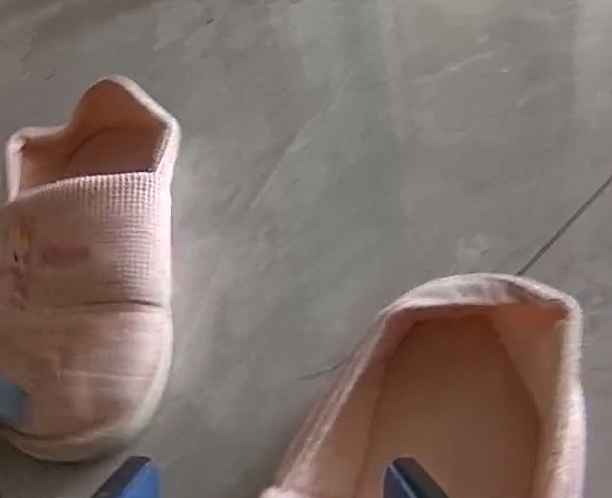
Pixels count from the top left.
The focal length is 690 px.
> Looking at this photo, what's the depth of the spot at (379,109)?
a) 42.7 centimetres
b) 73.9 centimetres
a)
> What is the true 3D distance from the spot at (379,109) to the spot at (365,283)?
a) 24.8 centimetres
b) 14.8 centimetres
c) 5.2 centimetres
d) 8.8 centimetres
b)
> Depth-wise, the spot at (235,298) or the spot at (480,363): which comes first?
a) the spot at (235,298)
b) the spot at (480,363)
b)
